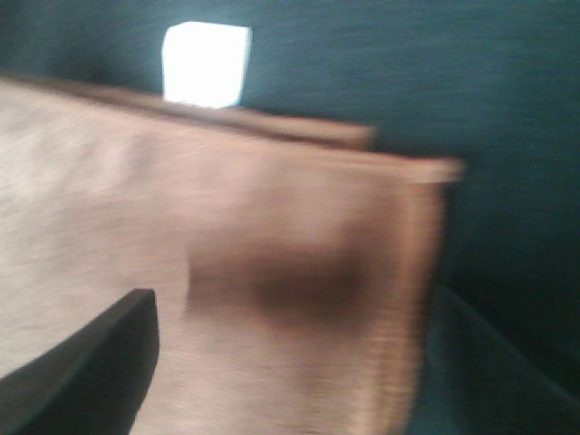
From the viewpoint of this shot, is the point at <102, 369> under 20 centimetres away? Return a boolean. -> true
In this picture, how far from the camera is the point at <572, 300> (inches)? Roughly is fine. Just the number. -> 4
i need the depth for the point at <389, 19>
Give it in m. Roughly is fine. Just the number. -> 0.13
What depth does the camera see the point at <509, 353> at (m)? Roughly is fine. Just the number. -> 0.08
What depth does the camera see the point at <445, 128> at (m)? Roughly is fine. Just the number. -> 0.12
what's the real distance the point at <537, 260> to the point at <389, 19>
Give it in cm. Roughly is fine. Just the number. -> 8
